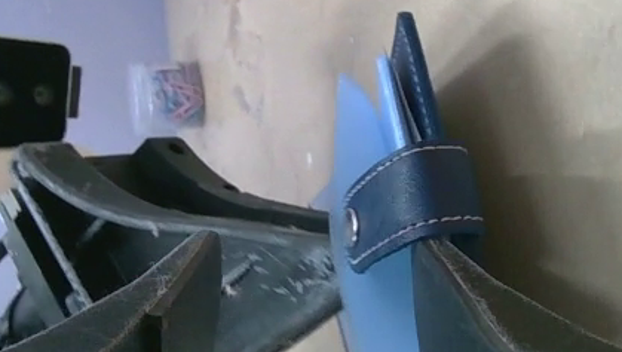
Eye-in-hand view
ok so pixel [557, 0] and pixel [557, 328], which one is further away from the camera in this shot
pixel [557, 0]
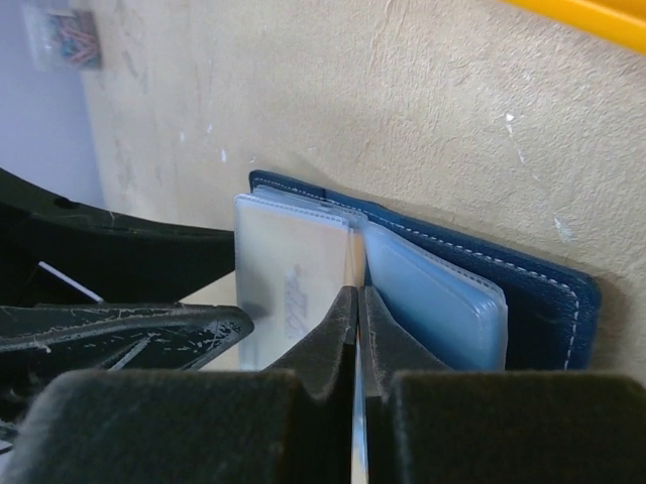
ok so pixel [626, 256] and pixel [215, 117], which one is further away from the camera in this shot
pixel [215, 117]
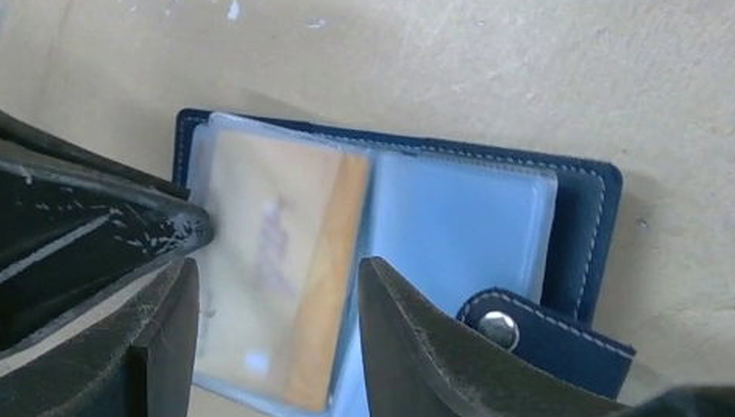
ok so pixel [159, 146] and pixel [74, 408], which one is further away from the camera in this shot
pixel [159, 146]
